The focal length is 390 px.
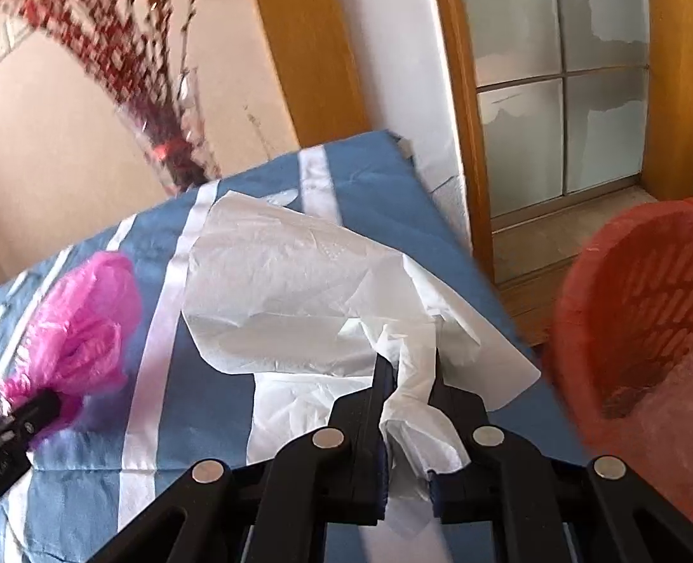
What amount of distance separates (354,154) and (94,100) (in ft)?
2.313

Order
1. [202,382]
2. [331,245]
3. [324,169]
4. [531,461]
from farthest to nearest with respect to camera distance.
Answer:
[324,169] → [202,382] → [331,245] → [531,461]

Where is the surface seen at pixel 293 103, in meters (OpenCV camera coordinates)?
(-0.121, -0.367, 0.756)

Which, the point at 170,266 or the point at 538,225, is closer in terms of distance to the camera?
the point at 170,266

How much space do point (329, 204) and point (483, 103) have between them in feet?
3.377

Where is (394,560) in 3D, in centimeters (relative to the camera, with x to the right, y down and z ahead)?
(1.3, 10.3, 11.7)

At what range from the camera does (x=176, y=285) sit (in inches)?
11.81

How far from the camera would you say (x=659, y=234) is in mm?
217

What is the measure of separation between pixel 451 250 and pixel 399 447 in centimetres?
17.5

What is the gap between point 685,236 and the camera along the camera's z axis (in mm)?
213

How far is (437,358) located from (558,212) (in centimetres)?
155.7

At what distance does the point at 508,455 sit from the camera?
6.7cm

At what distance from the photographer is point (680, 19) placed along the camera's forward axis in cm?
72.7

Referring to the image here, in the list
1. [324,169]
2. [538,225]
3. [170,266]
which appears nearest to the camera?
[170,266]

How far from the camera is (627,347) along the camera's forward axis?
0.279m

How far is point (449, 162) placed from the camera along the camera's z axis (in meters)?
0.905

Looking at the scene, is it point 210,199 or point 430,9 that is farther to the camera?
point 430,9

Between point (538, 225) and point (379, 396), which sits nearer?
point (379, 396)

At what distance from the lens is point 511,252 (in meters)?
1.313

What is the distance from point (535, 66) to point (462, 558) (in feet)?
4.400

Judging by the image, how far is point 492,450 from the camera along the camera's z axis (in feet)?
0.230

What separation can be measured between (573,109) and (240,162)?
114.2 centimetres

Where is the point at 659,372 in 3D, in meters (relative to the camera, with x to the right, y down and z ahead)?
(0.296, 0.094, 0.281)
